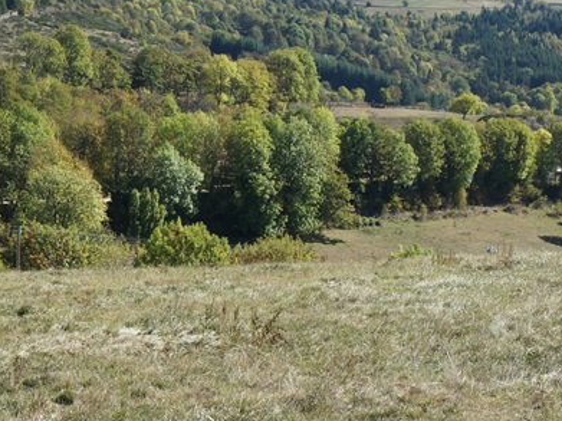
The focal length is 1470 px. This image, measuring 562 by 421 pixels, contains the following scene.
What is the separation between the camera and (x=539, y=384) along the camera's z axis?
48.5 feet

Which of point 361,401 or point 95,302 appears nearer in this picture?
point 361,401

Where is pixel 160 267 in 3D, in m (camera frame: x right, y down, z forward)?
(-2.44, 1.15, 29.42)

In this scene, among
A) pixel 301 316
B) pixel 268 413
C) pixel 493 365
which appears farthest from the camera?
pixel 301 316

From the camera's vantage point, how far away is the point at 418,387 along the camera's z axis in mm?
14494

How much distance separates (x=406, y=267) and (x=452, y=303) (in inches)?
235

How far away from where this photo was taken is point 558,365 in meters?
15.7

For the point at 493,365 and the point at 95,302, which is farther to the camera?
the point at 95,302

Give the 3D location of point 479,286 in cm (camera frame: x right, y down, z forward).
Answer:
(295, 115, 2298)

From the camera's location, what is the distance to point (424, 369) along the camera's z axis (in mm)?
15487

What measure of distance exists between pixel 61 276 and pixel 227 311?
7176mm

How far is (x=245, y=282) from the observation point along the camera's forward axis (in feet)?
81.4

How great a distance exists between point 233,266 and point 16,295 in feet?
24.6

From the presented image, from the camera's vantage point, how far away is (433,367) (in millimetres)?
15652

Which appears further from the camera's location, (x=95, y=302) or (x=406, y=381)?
(x=95, y=302)

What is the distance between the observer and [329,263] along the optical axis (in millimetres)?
30008

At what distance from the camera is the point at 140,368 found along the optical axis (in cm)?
1563

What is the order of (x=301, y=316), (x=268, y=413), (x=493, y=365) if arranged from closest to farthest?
(x=268, y=413) → (x=493, y=365) → (x=301, y=316)

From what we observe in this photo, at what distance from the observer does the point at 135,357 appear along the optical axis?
16527 millimetres

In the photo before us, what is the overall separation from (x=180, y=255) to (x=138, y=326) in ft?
199

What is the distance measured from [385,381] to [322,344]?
2717 millimetres

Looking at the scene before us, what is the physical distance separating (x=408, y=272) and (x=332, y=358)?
9588mm

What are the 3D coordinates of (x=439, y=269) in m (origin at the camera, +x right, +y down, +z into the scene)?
(2.68, 1.02, 26.22)
